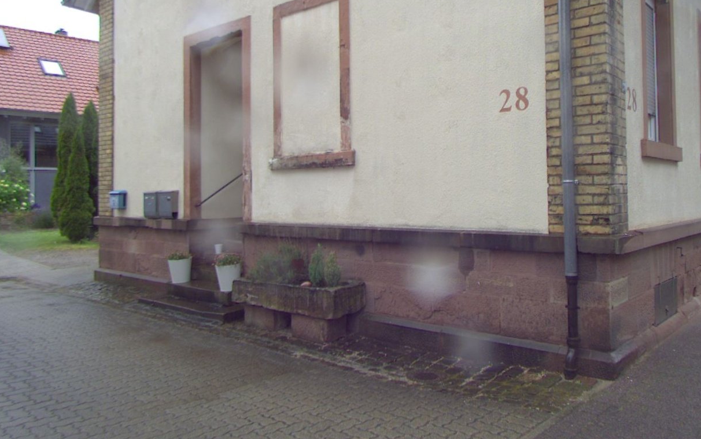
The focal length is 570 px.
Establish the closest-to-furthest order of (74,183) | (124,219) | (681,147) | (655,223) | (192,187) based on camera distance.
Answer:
(655,223) < (681,147) < (192,187) < (124,219) < (74,183)

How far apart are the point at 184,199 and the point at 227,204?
2.32 feet

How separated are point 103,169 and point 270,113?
465 centimetres

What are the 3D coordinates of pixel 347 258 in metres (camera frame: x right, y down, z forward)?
(-0.03, 0.42, 6.63)

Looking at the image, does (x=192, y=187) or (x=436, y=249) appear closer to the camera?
(x=436, y=249)

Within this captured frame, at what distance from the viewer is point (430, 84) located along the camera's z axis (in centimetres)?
580

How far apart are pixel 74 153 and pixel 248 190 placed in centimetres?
1180

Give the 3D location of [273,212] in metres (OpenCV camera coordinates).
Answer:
(-1.00, -0.09, 7.50)

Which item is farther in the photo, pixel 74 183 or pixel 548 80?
pixel 74 183

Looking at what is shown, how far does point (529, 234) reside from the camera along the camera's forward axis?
5.05 meters

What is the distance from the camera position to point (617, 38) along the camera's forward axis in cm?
468

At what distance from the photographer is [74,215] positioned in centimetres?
1716

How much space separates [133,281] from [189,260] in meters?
1.88

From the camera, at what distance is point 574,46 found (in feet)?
15.6

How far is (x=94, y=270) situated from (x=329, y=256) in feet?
20.3

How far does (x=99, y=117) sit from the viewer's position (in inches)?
418

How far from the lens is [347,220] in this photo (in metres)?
6.61

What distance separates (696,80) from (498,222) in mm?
4020

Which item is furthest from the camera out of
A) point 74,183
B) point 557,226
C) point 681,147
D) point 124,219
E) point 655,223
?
point 74,183

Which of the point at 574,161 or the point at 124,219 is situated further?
the point at 124,219

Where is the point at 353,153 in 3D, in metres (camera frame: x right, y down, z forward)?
(0.03, -0.72, 6.46)

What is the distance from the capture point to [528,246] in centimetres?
505

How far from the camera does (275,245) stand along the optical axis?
694cm
